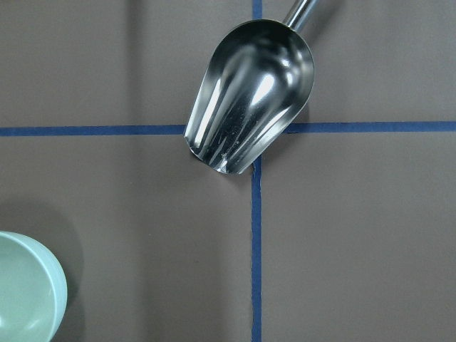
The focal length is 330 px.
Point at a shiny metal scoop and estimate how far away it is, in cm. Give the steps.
Location: (249, 92)
Edges: (224, 173), (280, 22)
Size in the image = sqrt((280 - 224)^2 + (173 - 22)^2) = 161 px
True size ≈ 14.7 cm
Distance from the camera = focal length * true size / size in the image = 330 * 14.7 / 161 = 30.1 cm
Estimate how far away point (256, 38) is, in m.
0.301
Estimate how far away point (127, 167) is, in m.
0.350
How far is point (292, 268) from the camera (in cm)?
33.4
